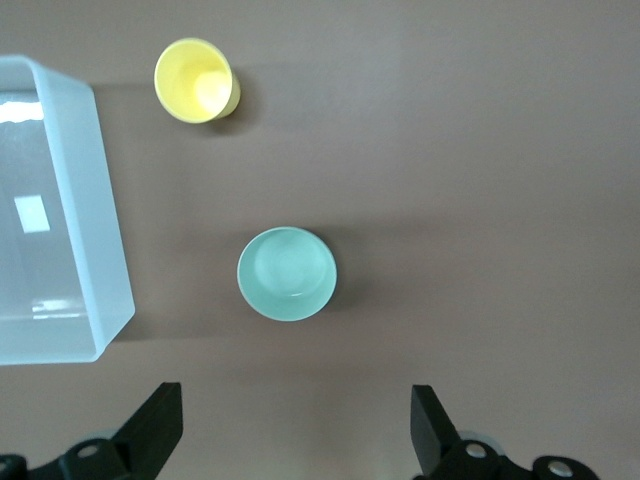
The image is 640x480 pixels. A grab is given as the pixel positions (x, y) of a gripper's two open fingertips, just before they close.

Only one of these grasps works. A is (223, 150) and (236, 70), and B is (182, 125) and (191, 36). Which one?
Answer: B

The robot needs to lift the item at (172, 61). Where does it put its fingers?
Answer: [[198, 126], [218, 47]]

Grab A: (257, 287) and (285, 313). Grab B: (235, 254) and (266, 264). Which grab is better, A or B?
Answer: B

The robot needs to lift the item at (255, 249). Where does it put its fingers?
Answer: [[235, 284], [273, 279]]

